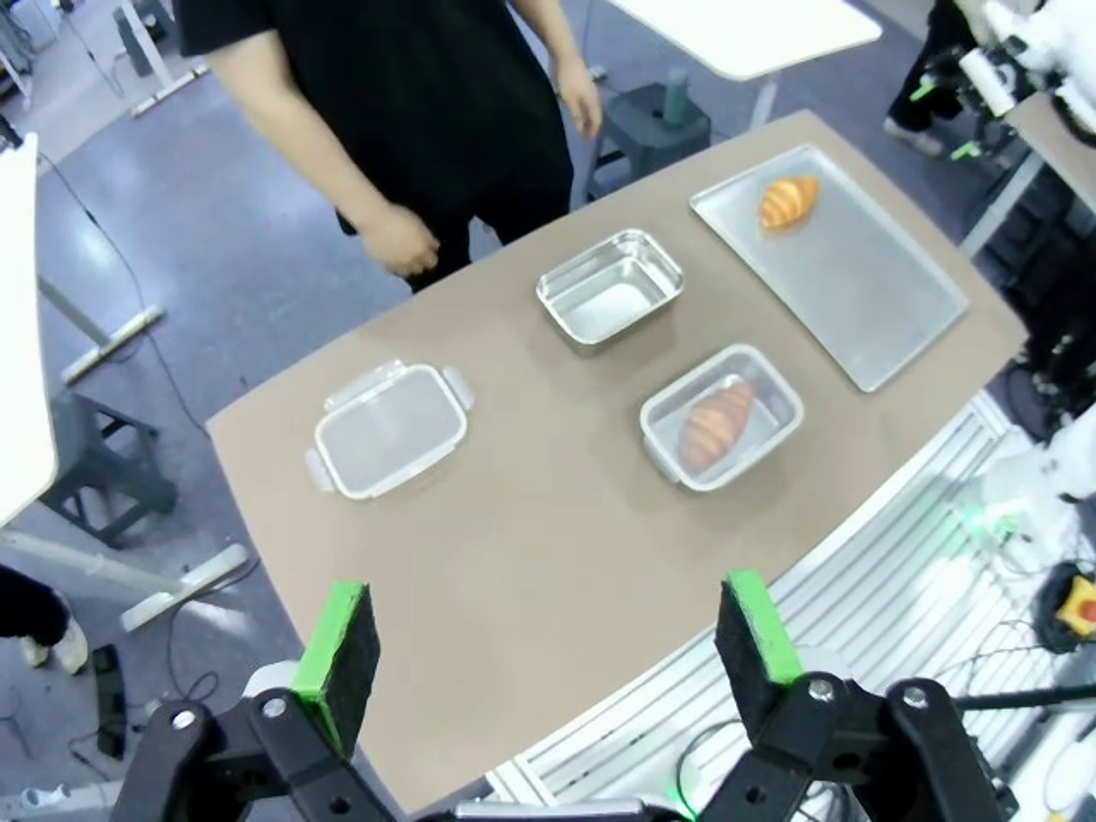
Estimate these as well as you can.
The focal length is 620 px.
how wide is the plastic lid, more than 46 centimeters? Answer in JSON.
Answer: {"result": false}
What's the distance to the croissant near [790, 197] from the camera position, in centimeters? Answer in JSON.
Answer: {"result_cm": 88.6}
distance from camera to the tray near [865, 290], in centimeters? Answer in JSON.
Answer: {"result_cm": 87.1}
